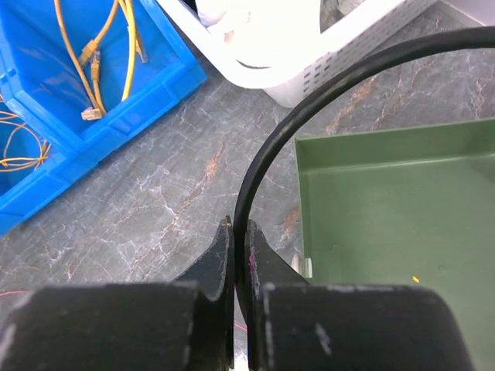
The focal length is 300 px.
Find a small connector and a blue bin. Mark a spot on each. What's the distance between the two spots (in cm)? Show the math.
Small connector: at (91, 114), depth ≈ 28.4 cm
Blue bin: at (42, 88), depth ≈ 29.4 cm
Gap in the image plane ≈ 6.1 cm
Depth gap = 29.4 - 28.4 = 1.0 cm
Distance = √(gap in the image plane² + depth gap²) = √(6.1² + 1.0²) = 6.2 cm
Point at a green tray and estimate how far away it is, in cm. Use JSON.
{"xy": [397, 202], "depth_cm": 24.5}
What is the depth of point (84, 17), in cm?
39.8
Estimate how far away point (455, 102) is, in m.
0.257
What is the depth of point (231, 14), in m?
0.261
